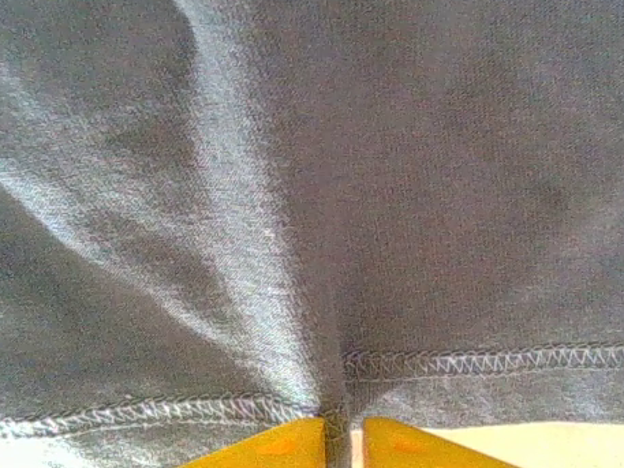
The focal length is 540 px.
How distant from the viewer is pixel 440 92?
0.294 ft

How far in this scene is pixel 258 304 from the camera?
9.9cm

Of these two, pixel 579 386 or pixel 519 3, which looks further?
pixel 579 386

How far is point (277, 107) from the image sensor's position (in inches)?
3.42

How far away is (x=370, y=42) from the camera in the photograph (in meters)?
0.086

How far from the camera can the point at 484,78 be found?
0.289 feet

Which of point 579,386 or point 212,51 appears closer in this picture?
point 212,51

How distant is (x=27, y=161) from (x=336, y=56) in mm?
54

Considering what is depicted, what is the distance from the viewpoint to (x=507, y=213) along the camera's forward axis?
0.315 ft

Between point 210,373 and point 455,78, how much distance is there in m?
0.071

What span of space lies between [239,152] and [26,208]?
0.039 metres

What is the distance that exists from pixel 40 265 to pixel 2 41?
3.8 cm

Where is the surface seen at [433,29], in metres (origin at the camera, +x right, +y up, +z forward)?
(0.019, 0.033, 0.085)

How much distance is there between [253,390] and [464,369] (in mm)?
42

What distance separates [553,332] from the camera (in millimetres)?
103

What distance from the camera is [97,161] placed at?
0.091 metres

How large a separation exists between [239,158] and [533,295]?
0.199ft

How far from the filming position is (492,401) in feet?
0.347

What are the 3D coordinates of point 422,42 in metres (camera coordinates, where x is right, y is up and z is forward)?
(0.018, 0.031, 0.086)

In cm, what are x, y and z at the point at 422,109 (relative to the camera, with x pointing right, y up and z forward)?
(1.9, 2.1, 9.1)
